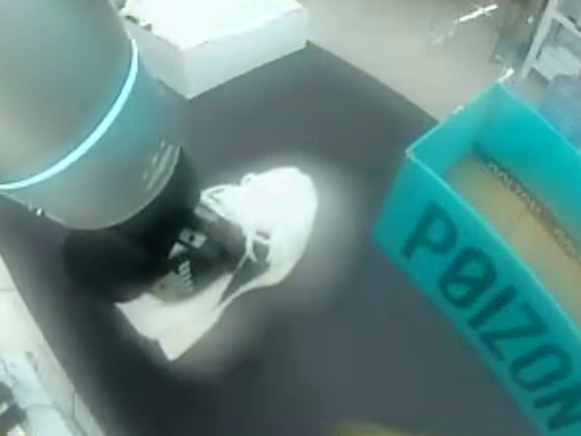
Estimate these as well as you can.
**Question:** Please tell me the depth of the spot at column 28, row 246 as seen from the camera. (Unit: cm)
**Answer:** 48.4 centimetres

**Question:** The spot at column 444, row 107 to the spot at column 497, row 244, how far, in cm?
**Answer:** 190.5 centimetres

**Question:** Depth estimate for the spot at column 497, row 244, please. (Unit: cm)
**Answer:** 37.9 centimetres

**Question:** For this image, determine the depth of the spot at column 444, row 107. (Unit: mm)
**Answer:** 2065 millimetres

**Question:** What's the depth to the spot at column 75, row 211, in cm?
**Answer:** 17.5 centimetres

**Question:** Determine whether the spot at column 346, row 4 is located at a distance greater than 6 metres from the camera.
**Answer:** no

